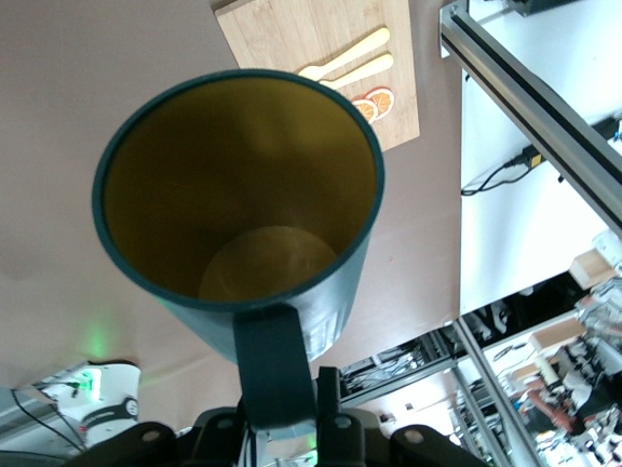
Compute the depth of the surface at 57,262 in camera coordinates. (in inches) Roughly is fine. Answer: 29 inches
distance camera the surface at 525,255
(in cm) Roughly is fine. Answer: 135 centimetres
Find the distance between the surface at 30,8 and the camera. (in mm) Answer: 456 millimetres
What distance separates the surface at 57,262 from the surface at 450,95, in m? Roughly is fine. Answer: 0.75 metres
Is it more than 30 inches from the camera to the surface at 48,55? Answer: no
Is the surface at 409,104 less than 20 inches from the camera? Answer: no
